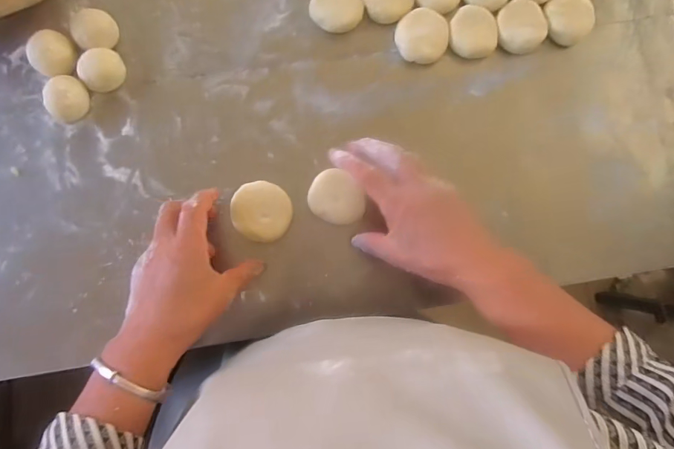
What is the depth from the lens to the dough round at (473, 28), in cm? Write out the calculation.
Edge pixels: (472, 4), (472, 60)
Actual span across the line of sight ≈ 6.3 cm
Apparent span = 60 - 4 = 56 px
Focal length ≈ 440 px
Distance = focal length · actual span / apparent span = 440 · 6.3 / 56 = 49.5 cm
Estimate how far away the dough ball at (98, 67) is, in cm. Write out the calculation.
Edge pixels: (75, 69), (126, 69)
Actual span across the line of sight ≈ 5.4 cm
Apparent span = 126 - 75 = 51 px
Distance = focal length · actual span / apparent span = 440 · 5.4 / 51 = 46.6 cm
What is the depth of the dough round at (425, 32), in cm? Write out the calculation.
Edge pixels: (421, 7), (421, 65)
Actual span across the line of sight ≈ 6.5 cm
Apparent span = 65 - 7 = 58 px
Distance = focal length · actual span / apparent span = 440 · 6.5 / 58 = 49.3 cm
